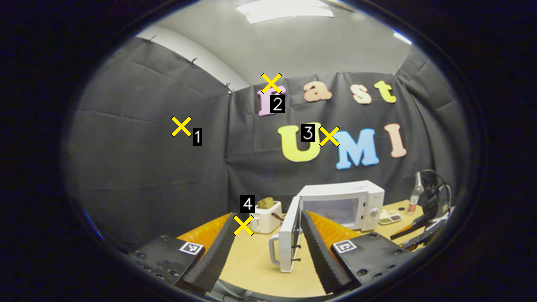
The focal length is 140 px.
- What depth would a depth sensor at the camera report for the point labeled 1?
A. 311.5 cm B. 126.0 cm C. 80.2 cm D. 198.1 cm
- C
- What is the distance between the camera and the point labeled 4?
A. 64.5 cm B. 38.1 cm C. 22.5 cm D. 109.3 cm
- D
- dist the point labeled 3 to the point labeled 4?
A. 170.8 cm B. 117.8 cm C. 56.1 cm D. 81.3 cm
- B
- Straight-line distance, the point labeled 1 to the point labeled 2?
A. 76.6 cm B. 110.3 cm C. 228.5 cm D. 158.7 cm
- B
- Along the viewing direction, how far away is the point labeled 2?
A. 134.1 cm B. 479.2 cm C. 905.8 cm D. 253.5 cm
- A
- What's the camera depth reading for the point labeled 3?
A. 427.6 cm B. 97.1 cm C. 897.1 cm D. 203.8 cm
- B
